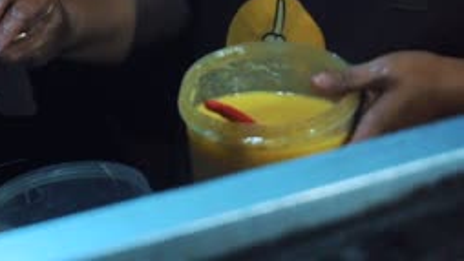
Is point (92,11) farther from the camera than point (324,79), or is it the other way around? Point (92,11)
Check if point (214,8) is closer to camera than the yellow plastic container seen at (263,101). No
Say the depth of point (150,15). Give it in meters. 2.10 meters
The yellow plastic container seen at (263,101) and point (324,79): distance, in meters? 0.10 meters
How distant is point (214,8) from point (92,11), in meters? 0.14 meters
